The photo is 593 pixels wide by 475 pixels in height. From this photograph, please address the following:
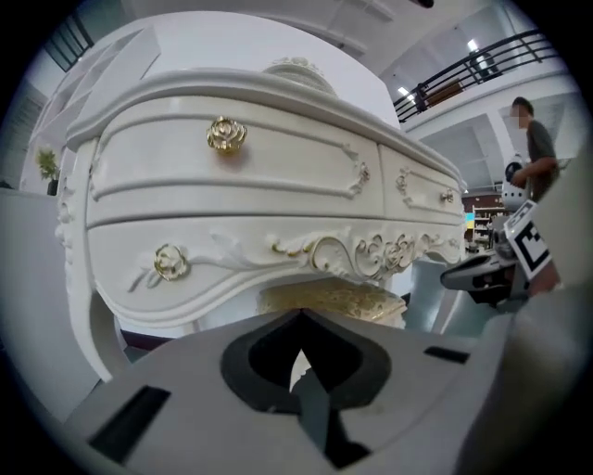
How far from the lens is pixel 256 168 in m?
0.11

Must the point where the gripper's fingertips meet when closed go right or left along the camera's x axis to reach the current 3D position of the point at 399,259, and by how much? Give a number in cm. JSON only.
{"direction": "right", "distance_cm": 14.5}

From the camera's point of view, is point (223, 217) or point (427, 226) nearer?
point (223, 217)

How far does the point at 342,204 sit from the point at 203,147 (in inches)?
5.87

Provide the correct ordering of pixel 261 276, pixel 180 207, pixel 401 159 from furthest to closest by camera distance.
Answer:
pixel 401 159
pixel 261 276
pixel 180 207

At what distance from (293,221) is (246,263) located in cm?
5.6

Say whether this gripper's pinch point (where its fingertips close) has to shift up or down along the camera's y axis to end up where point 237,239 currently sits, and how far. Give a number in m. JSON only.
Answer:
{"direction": "up", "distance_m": 0.052}

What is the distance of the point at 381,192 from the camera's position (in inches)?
6.97

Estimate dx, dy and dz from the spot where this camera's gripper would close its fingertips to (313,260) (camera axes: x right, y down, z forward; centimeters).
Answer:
(0.7, -3.2, 2.6)

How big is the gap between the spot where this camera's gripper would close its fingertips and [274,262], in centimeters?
4.5

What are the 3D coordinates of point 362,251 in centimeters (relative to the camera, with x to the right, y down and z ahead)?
(7.8, 1.7, 16.0)

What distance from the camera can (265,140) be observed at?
0.381 ft

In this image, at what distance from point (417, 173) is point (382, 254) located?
0.19 metres

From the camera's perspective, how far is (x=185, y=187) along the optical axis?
0.292 feet

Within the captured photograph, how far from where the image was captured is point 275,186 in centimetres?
12.2

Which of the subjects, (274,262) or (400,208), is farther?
(400,208)

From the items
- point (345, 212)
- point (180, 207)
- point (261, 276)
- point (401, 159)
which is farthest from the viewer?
point (401, 159)

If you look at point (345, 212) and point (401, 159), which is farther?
point (401, 159)

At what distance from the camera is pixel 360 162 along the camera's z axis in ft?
0.53

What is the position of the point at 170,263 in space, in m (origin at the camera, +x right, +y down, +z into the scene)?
(-0.099, 0.020, 0.084)

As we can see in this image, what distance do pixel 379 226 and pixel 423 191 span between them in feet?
0.52

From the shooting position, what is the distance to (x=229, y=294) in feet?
0.36

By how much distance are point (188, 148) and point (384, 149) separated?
0.837 feet

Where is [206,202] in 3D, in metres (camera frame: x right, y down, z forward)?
(-0.074, -0.028, 0.098)

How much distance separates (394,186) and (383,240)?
0.302 feet

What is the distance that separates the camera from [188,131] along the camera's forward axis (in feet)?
0.27

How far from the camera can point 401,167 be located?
0.19 metres
